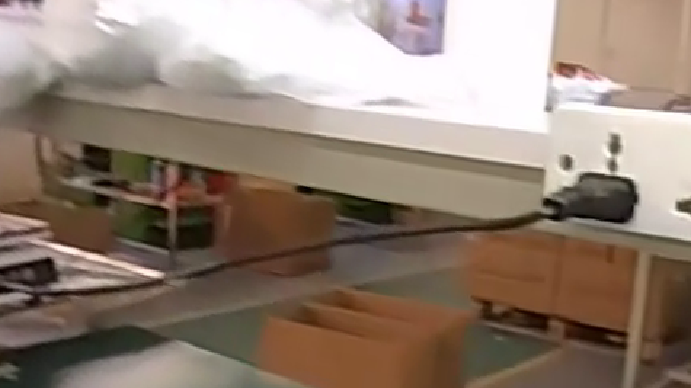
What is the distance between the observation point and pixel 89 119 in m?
0.759

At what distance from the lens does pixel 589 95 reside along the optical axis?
0.737 metres

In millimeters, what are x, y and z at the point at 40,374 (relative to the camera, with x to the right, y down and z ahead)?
(-480, 286, 1566)

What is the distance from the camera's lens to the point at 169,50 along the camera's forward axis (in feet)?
2.026

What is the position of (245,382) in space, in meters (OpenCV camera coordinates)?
(-0.183, 0.348, 1.782)

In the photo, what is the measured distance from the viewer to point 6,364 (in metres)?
1.531

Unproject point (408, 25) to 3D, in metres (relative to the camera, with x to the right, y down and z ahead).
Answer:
(0.050, -0.132, 0.761)

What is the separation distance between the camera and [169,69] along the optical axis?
63.0 cm

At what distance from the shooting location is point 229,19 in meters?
0.634

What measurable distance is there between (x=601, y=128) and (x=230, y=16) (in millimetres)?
307

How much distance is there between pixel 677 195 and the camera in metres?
0.385

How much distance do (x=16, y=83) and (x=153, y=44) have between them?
0.119m

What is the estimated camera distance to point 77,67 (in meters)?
0.621

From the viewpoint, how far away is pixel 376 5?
2.559ft
